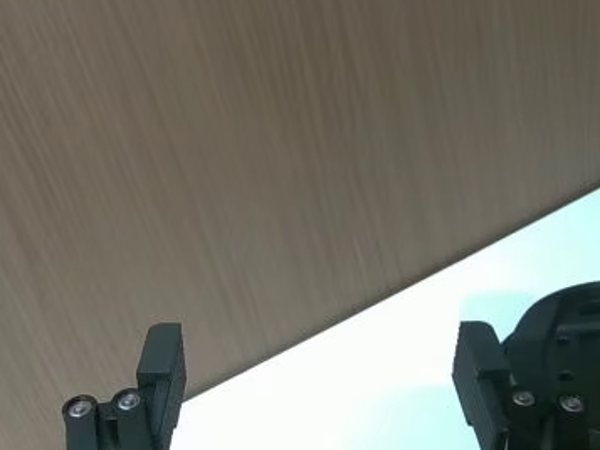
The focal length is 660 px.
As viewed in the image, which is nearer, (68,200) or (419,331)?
(68,200)

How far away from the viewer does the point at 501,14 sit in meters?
0.429

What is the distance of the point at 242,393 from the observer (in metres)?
0.413

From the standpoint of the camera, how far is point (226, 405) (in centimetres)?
40.7

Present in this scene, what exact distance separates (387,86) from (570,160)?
0.179m

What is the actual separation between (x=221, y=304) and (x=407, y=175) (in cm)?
14.8

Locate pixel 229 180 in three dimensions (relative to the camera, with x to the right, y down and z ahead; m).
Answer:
(-0.041, -0.026, 0.384)

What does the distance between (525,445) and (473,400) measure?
20 millimetres

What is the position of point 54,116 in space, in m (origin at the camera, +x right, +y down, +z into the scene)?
(-0.124, -0.055, 0.332)

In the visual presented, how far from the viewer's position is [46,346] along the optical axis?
1.211 feet

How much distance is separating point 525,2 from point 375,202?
6.53 inches

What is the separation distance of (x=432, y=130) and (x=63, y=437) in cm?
29.9

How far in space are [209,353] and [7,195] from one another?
0.509ft

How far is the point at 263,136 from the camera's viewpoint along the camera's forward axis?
1.263 ft

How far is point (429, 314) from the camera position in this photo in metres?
0.431

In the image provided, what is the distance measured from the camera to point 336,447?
353 mm

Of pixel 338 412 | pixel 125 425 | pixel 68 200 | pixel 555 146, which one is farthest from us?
pixel 555 146

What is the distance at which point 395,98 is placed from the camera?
415 millimetres

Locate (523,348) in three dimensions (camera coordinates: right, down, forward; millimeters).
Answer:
(74, 41, 220)

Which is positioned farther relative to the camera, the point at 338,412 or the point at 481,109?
the point at 481,109

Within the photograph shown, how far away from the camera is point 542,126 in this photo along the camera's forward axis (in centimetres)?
47.6

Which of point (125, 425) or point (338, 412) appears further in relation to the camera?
point (338, 412)

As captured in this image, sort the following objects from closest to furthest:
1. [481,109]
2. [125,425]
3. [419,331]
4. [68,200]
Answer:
1. [125,425]
2. [68,200]
3. [419,331]
4. [481,109]
